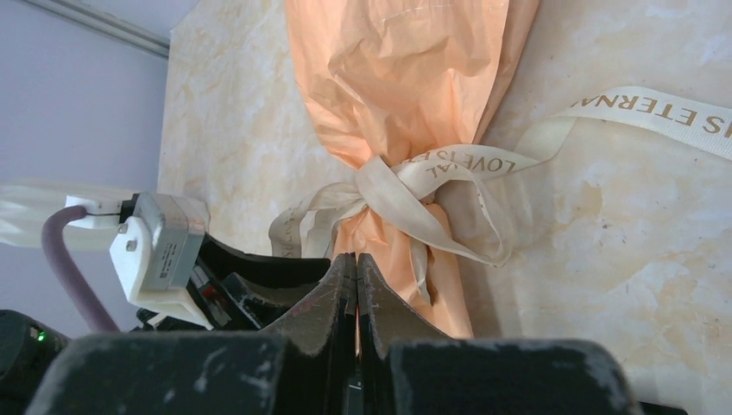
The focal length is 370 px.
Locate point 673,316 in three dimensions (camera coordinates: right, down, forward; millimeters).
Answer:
(150, 52, 180)

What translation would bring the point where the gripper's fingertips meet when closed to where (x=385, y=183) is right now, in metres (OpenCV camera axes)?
(0.016, -0.037, 0.090)

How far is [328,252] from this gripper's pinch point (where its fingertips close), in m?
0.159

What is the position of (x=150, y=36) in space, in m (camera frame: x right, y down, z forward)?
(-0.420, -0.337, 0.719)

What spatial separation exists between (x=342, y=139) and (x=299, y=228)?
0.079m

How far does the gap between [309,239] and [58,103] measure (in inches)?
23.76

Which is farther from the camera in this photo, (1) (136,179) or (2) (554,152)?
(1) (136,179)

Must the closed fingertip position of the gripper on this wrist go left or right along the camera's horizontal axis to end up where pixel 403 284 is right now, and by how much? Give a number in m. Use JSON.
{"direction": "right", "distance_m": 0.029}

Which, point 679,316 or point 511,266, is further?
point 511,266

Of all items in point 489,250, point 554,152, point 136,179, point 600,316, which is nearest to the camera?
point 600,316

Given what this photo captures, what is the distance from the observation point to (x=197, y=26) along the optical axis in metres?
0.636

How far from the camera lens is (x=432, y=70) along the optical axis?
21.6 cm

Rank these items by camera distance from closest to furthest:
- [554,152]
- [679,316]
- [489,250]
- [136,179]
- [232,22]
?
[679,316] < [554,152] < [489,250] < [232,22] < [136,179]

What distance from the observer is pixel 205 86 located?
1.906 ft

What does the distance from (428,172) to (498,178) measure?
0.170 feet

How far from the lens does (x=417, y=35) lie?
19.8 centimetres

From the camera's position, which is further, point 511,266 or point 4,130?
point 4,130

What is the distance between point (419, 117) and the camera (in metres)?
0.235

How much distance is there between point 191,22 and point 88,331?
0.557 m

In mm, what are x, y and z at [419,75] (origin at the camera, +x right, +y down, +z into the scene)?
(31, -78, 218)

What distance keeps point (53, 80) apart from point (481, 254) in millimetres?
752

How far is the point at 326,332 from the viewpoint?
7.3cm

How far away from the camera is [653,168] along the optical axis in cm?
19.2

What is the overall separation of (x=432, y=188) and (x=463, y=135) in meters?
0.038

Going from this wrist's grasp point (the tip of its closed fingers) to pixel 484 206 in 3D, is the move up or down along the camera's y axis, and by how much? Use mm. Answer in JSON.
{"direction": "up", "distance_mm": 23}

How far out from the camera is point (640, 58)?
0.202 meters

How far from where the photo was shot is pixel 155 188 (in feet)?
2.372
